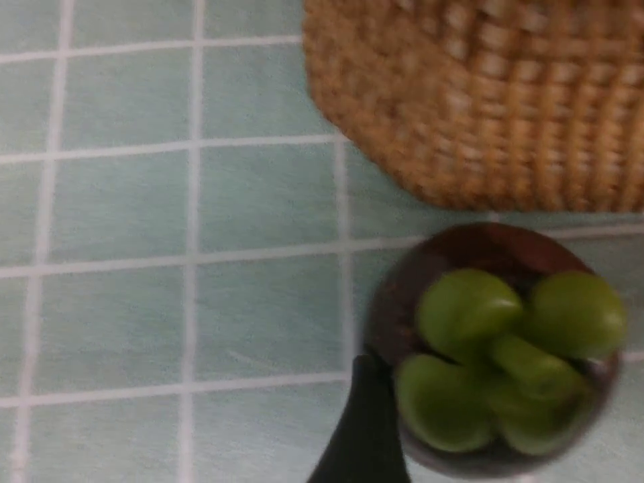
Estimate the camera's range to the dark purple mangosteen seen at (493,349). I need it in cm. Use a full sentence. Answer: The range from the camera to the dark purple mangosteen seen at (493,349) is 11.5 centimeters.
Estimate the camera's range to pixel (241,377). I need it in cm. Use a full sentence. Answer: The range from the camera to pixel (241,377) is 17.8 centimeters.
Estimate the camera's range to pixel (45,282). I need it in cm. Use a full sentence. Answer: The range from the camera to pixel (45,282) is 18.9 centimeters.
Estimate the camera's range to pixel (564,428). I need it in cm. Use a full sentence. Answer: The range from the camera to pixel (564,428) is 11.0 centimeters.
